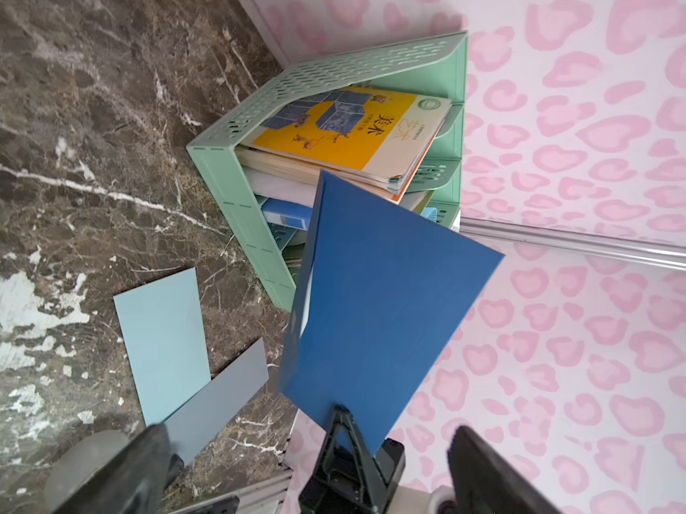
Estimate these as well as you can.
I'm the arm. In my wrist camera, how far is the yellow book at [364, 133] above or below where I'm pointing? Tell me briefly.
Should be 2.0 inches up.
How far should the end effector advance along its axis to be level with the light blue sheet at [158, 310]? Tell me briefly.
Close to 11.3 inches.
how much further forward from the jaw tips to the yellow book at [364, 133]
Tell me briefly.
About 14.4 inches.
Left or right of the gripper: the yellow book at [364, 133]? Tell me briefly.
I'd say right.
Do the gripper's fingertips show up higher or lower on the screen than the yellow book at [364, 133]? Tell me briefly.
In the camera image, the gripper's fingertips appear lower than the yellow book at [364, 133].
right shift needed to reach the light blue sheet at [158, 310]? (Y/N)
N
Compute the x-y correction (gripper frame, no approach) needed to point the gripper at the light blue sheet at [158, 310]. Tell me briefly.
The gripper should go 8.0 inches left and 5.9 inches down.
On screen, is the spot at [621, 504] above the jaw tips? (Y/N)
N.
